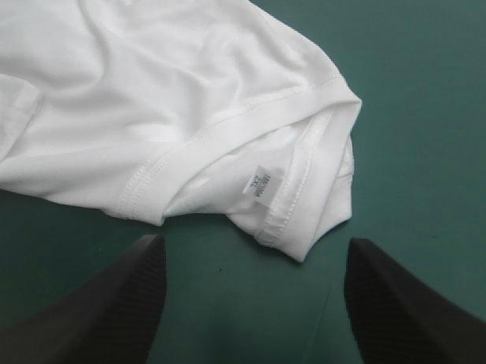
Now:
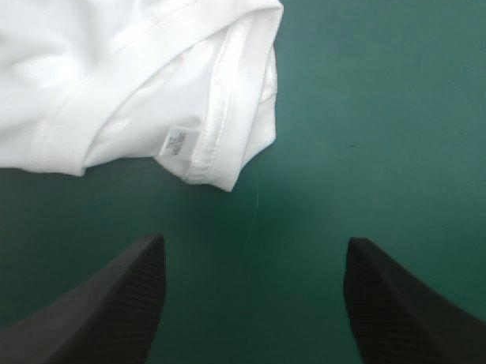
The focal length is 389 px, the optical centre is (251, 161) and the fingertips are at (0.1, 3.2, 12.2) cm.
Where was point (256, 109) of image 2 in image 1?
[333, 181]
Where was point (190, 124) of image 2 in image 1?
[274, 172]
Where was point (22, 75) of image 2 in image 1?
[133, 133]
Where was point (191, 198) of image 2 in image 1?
[260, 266]
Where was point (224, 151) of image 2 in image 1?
[302, 207]
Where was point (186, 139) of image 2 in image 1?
[269, 182]
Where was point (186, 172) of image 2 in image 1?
[263, 223]
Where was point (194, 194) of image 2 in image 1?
[263, 261]
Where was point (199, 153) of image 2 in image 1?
[278, 202]
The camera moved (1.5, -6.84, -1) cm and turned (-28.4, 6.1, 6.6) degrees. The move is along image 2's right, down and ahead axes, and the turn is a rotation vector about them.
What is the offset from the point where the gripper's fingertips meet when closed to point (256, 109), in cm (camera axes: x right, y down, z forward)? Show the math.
Same point in image 1: (333, 181)
Lens distortion: small
Corrected for the turn = (333, 181) rotated by (28.4, -6.1, -6.6) degrees = (286, -31)
Parallax in y = -31 - 109 = -140 px
Pixels from centre = -31 - 161 = -192 px
Depth = (focal length × move down - pixels from centre × move ahead) / parallax = (389 × (-6.84) - (-192) × (-1)) / (-140) = (-2660.76 - 192) / (-140) = -2852.76 / (-140) = 20.4 cm
Right of the camera = (x - centre x) × depth / focal length = (256 - 251) × 20.4 / 389 = 0.3 cm
Down from the camera = (y - centre y) × depth / focal length = (109 - 161) × 20.4 / 389 = -2.7 cm
From the fingertips = (right, down, depth) - fingertips = (0.3, -2.7, 20.4) - (0.1, 3.2, 12.2) = (0.2, -5.9, 8.2) cm
If I closed now, would that point be between the fingertips? no
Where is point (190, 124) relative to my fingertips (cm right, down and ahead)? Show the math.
Same point in image 1: (274, 172)
Lens distortion: small
Corrected for the turn = (274, 172) rotated by (28.4, -6.1, -6.6) degrees = (221, -36)
Parallax in y = -36 - 124 = -160 px
Pixels from centre = -36 - 161 = -197 px
Depth = (focal length × move down - pixels from centre × move ahead) / parallax = (389 × (-6.84) - (-197) × (-1)) / (-160) = (-2660.76 - 197) / (-160) = -2857.76 / (-160) = 17.9 cm
Right of the camera = (x - centre x) × depth / focal length = (190 - 251) × 17.9 / 389 = -2.8 cm
Down from the camera = (y - centre y) × depth / focal length = (124 - 161) × 17.9 / 389 = -1.7 cm
From the fingertips = (right, down, depth) - fingertips = (-2.8, -1.7, 17.9) - (0.1, 3.2, 12.2) = (-2.9, -4.9, 5.7) cm
If I closed now, would that point be between the fingertips? no
